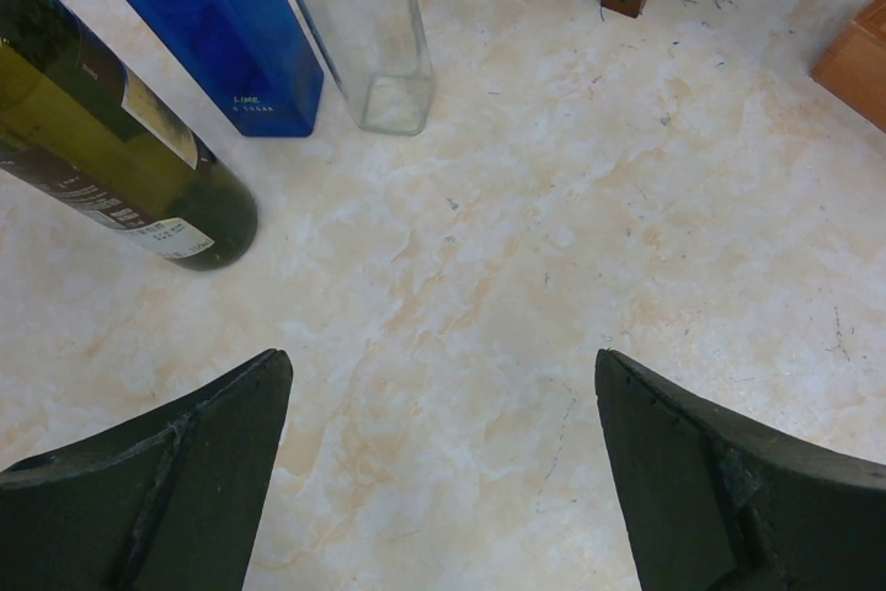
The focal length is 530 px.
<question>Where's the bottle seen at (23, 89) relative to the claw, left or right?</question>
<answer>left</answer>
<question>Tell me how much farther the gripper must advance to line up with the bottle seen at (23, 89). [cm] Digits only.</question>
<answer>11.6</answer>
